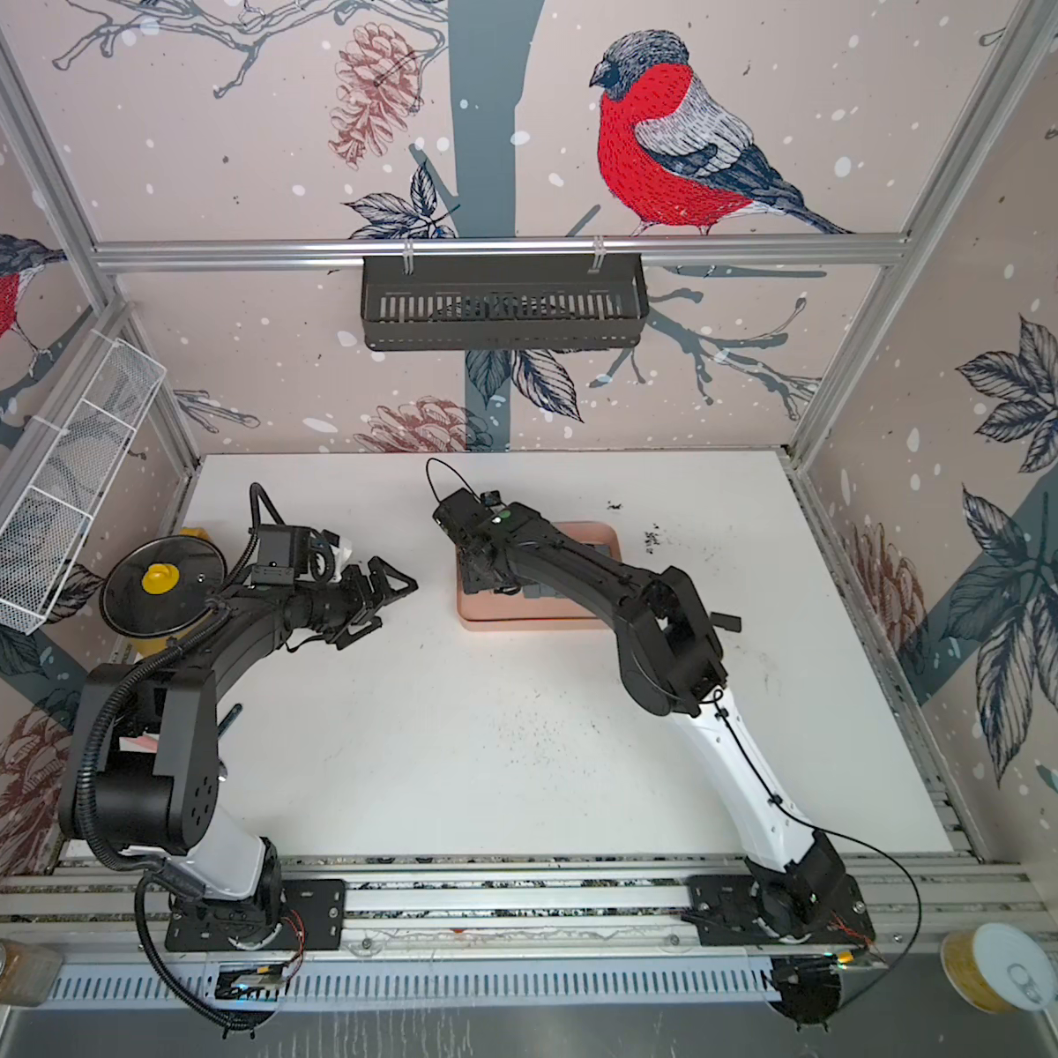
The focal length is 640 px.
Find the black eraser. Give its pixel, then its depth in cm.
(723, 621), 100.2 cm
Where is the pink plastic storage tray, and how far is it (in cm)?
(502, 610), 100.2 cm
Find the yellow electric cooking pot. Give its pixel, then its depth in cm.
(156, 589), 88.5 cm
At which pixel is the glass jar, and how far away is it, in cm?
(15, 972), 65.4 cm
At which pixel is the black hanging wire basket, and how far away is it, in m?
(434, 308), 1.076 m
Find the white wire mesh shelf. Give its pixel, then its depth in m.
(24, 574), 0.802 m
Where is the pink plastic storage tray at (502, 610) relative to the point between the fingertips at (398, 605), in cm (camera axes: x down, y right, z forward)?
2.3, 15.5, 9.7
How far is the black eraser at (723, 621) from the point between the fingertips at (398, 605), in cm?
51.0
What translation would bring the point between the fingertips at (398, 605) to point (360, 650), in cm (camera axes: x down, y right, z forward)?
6.1, -5.2, -1.3
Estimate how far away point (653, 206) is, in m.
0.93
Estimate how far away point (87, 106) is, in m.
0.81
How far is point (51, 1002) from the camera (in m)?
0.70
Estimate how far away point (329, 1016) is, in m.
0.69
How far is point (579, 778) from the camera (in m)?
0.85
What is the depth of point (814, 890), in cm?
64.6
